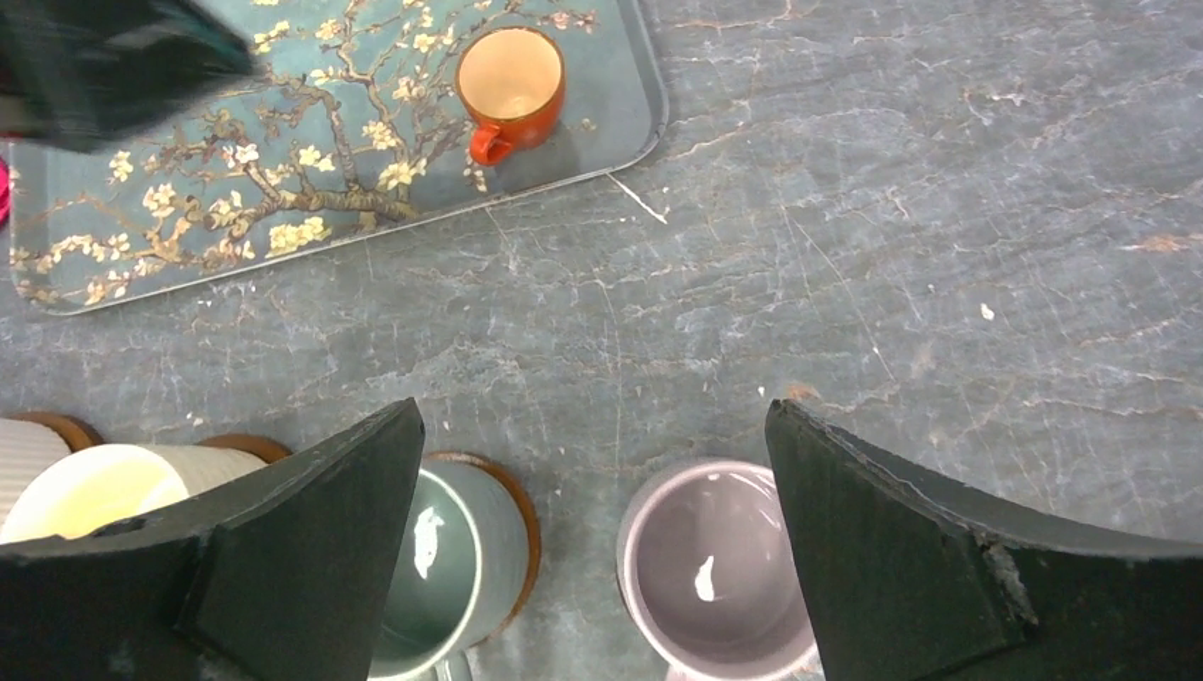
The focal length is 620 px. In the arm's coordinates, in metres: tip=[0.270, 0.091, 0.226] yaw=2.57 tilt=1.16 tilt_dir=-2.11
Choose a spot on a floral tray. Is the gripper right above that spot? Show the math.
Floral tray: at (315, 162)
Spot straight below the gripper: (626, 469)
Gap right in the picture ~ -0.207 m
Gap up in the picture ~ 0.206 m
Picture right, in the arm's axes = (cos(yaw), sin(yaw)) = (cos(2.57), sin(2.57)) = (-0.841, 0.541)
Picture up, in the arm's axes = (-sin(yaw), cos(yaw)) = (-0.541, -0.841)
Move = gap right * picture right + gap up * picture up = -0.207 * (-0.841, 0.541) + 0.206 * (-0.541, -0.841) = (0.063, -0.285) m
Target = tip + move = (0.270, 0.091) + (0.063, -0.285) = (0.333, -0.194) m
Distance to move = sqrt(0.063**2 + (-0.285)**2) = 0.292 m
Lined up (within 0.02 m)? 0.292 >= 0.02, so no
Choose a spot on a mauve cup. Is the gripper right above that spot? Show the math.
Mauve cup: at (708, 578)
Spot straight below the gripper: (626, 469)
Gap right in the picture ~ 0.045 m
Gap up in the picture ~ -0.059 m
Picture right, in the arm's axes = (cos(yaw), sin(yaw)) = (cos(2.57), sin(2.57)) = (-0.841, 0.541)
Picture up, in the arm's axes = (-sin(yaw), cos(yaw)) = (-0.541, -0.841)
Move = gap right * picture right + gap up * picture up = 0.045 * (-0.841, 0.541) + (-0.059) * (-0.541, -0.841) = (-0.006, 0.074) m
Target = tip + move = (0.270, 0.091) + (-0.006, 0.074) = (0.264, 0.165) m
Distance to move = sqrt((-0.006)**2 + 0.074**2) = 0.074 m
Lined up (within 0.02 m)? 0.074 >= 0.02, so no
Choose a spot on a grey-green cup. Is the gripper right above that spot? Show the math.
Grey-green cup: at (453, 532)
Spot straight below the gripper: (626, 469)
Gap right in the picture ~ -0.100 m
Gap up in the picture ~ -0.036 m
Picture right, in the arm's axes = (cos(yaw), sin(yaw)) = (cos(2.57), sin(2.57)) = (-0.841, 0.541)
Picture up, in the arm's axes = (-sin(yaw), cos(yaw)) = (-0.541, -0.841)
Move = gap right * picture right + gap up * picture up = -0.100 * (-0.841, 0.541) + (-0.036) * (-0.541, -0.841) = (0.104, -0.024) m
Target = tip + move = (0.270, 0.091) + (0.104, -0.024) = (0.374, 0.067) m
Distance to move = sqrt(0.104**2 + (-0.024)**2) = 0.107 m
Lined up (within 0.02 m)? 0.107 >= 0.02, so no
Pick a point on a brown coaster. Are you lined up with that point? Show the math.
Brown coaster: at (77, 433)
Spot straight below the gripper: (626, 469)
Gap right in the picture ~ -0.341 m
Gap up in the picture ~ 0.023 m
Picture right, in the arm's axes = (cos(yaw), sin(yaw)) = (cos(2.57), sin(2.57)) = (-0.841, 0.541)
Picture up, in the arm's axes = (-sin(yaw), cos(yaw)) = (-0.541, -0.841)
Move = gap right * picture right + gap up * picture up = -0.341 * (-0.841, 0.541) + 0.023 * (-0.541, -0.841) = (0.274, -0.204) m
Target = tip + move = (0.270, 0.091) + (0.274, -0.204) = (0.544, -0.113) m
Distance to move = sqrt(0.274**2 + (-0.204)**2) = 0.342 m
Lined up (within 0.02 m)? 0.342 >= 0.02, so no
